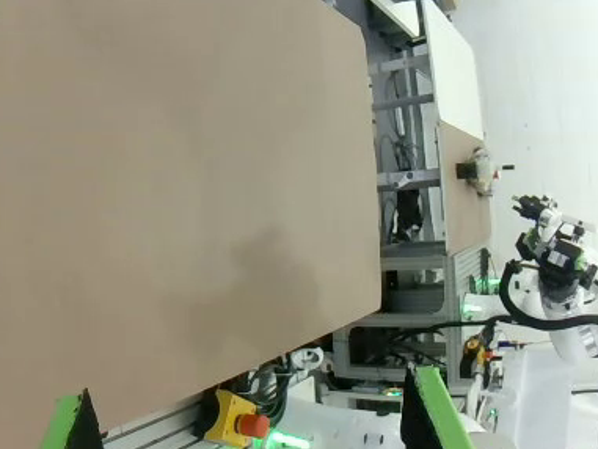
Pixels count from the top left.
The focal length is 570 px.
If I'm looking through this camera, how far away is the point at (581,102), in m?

About 3.507 m from the camera.

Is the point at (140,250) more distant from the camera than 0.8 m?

no

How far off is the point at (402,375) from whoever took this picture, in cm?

It's about 260.4 cm away.

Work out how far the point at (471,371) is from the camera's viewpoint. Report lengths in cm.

It's roughly 256.2 cm from the lens.

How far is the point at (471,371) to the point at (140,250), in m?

Estimated: 2.322 m.

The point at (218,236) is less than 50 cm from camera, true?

no

